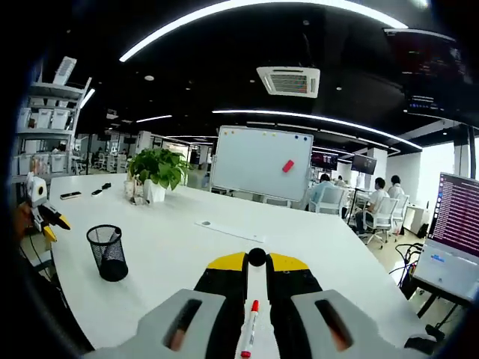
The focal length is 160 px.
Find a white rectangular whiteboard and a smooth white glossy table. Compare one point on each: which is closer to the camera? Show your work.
White rectangular whiteboard: pixel (260, 162), depth ~ 141.4 cm
Smooth white glossy table: pixel (172, 247), depth ~ 39.7 cm
Compare the depths: 39.7 < 141.4
Closer: smooth white glossy table
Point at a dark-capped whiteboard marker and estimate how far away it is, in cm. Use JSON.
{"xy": [257, 256], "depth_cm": 11.4}
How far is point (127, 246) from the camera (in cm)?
31.9
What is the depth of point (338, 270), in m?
0.37
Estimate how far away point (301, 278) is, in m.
0.07
